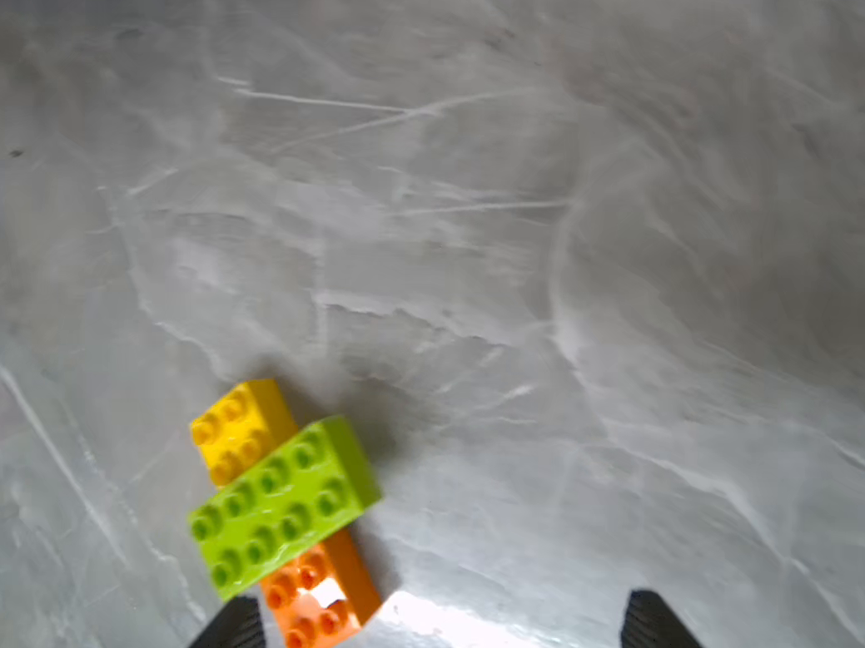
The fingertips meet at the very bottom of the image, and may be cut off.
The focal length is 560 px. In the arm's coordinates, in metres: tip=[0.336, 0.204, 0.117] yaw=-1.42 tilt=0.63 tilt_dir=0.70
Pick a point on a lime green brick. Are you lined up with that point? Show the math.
Lime green brick: pixel (306, 490)
Spot straight below the gripper: (543, 484)
Error right in the picture ≈ -0.072 m
Error up in the picture ≈ 0.000 m
Picture right, in the arm's axes = (cos(yaw), sin(yaw)) = (cos(-1.42), sin(-1.42)) = (0.150, -0.989)
Picture up, in the arm's axes = (-sin(yaw), cos(yaw)) = (0.989, 0.150)
Move = error right × picture right + error up × picture up = -0.072 × (0.150, -0.989) + 0.000 × (0.989, 0.150) = (-0.011, 0.071) m
Target = tip + move = (0.336, 0.204) + (-0.011, 0.071) = (0.325, 0.275) m
Distance to move = √((-0.011)² + 0.071²) = 0.072 m
Lined up (within 0.02 m)? 0.072 ≥ 0.02, so no
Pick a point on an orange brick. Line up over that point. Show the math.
Orange brick: pixel (328, 576)
Spot straight below the gripper: (543, 484)
Error right in the picture ≈ -0.075 m
Error up in the picture ≈ -0.033 m
Picture right, in the arm's axes = (cos(yaw), sin(yaw)) = (cos(-1.42), sin(-1.42)) = (0.150, -0.989)
Picture up, in the arm's axes = (-sin(yaw), cos(yaw)) = (0.989, 0.150)
Move = error right × picture right + error up × picture up = -0.075 × (0.150, -0.989) + (-0.033) × (0.989, 0.150) = (-0.044, 0.069) m
Target = tip + move = (0.336, 0.204) + (-0.044, 0.069) = (0.292, 0.273) m
Distance to move = √((-0.044)² + 0.069²) = 0.082 m
Lined up before moving (within 0.02 m)? 0.082 ≥ 0.02, so no
